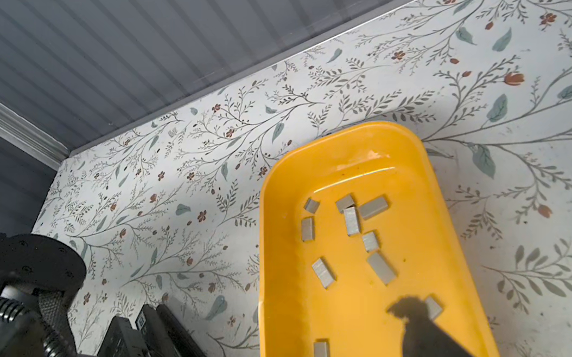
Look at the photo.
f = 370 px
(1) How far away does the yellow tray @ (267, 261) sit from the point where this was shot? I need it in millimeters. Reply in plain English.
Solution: The camera is 364 mm from the yellow tray @ (267, 261).
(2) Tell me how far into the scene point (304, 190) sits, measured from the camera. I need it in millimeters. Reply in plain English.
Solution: 436 mm from the camera.
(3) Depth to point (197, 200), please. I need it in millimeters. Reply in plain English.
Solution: Depth: 540 mm.
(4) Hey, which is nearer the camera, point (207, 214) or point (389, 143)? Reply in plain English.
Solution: Point (389, 143), I think.
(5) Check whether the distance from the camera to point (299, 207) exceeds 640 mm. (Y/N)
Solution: N
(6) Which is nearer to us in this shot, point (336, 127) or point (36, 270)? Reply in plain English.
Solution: It looks like point (36, 270) is nearer.
